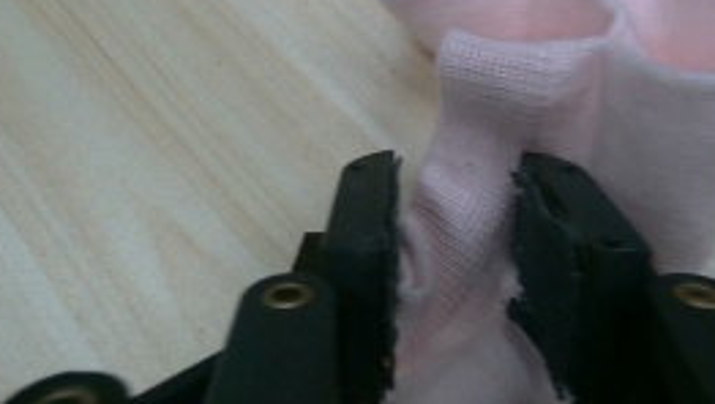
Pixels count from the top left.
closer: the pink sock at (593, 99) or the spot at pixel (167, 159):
The pink sock at (593, 99)
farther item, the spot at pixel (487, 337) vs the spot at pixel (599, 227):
The spot at pixel (487, 337)
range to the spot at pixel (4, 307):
12.1cm
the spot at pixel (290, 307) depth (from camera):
6.8cm
